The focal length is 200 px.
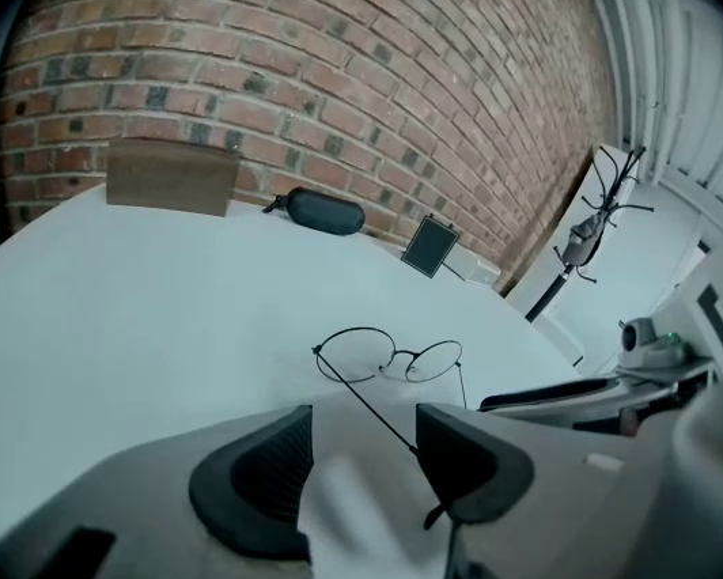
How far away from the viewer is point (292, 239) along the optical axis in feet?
1.058

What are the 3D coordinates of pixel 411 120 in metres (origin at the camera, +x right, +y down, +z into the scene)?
(0.115, -0.408, 0.414)

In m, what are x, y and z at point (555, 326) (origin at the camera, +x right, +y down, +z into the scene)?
(1.165, 0.203, 0.944)

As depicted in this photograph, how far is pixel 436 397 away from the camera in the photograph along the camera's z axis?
174 millimetres

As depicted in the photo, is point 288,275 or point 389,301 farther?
point 389,301

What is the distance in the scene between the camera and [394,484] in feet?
0.320

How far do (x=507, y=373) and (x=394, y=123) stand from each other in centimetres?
56.0

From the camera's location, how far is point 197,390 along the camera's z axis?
96 mm

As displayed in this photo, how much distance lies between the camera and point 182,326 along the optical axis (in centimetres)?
12.4

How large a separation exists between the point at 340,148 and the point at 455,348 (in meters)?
0.450

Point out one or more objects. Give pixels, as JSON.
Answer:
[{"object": "glasses", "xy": [390, 355]}]

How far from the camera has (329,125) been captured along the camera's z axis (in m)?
0.366

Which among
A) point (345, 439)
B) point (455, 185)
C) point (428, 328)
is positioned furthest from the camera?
point (455, 185)

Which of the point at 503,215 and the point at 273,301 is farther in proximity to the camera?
the point at 503,215

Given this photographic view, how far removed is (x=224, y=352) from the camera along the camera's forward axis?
12.6cm

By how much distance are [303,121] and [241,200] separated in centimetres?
20.2

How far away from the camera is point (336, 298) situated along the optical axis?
239mm

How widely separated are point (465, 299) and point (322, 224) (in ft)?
1.200
